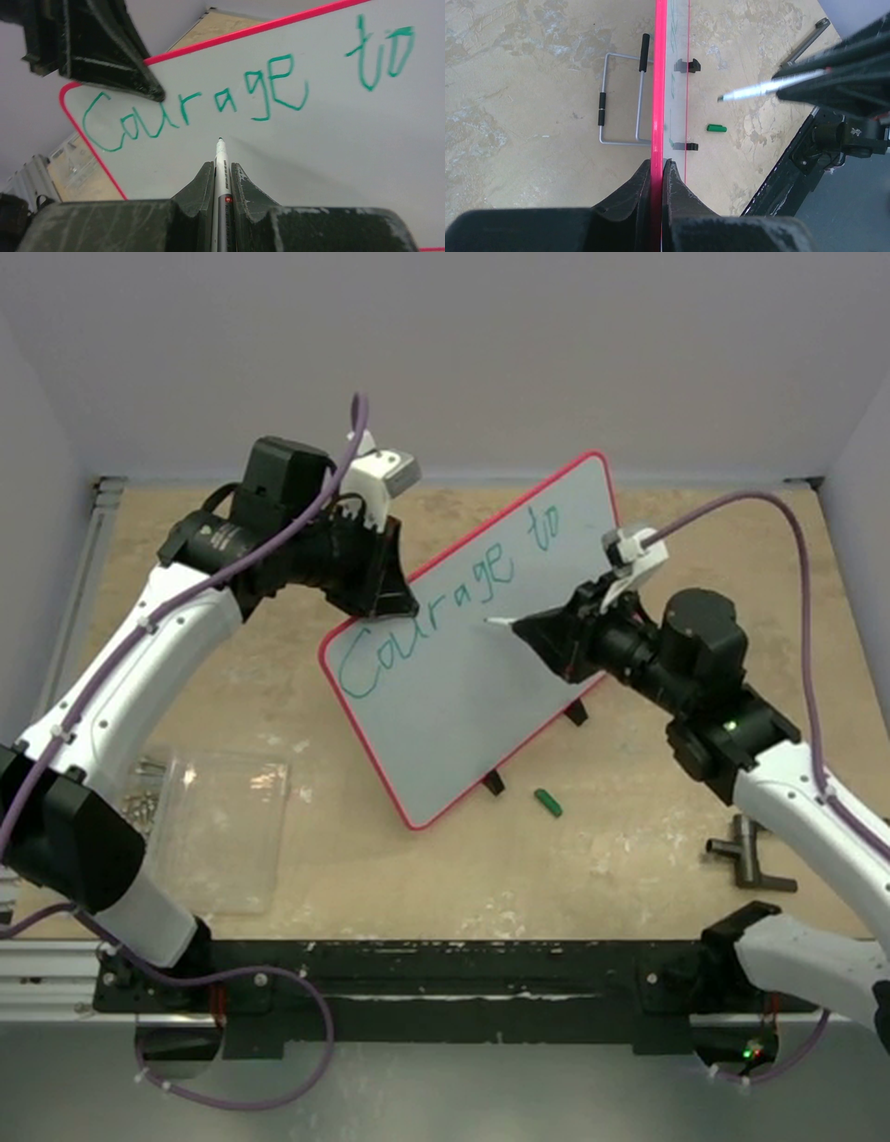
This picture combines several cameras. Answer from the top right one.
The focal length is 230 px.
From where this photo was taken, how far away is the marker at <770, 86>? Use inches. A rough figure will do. About 7 in
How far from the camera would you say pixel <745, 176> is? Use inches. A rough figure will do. About 19 in
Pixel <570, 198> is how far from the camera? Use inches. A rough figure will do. About 14 in
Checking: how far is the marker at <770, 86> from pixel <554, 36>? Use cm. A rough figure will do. About 34 cm
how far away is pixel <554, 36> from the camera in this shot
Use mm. About 353 mm
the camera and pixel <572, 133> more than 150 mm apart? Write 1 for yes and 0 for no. 1
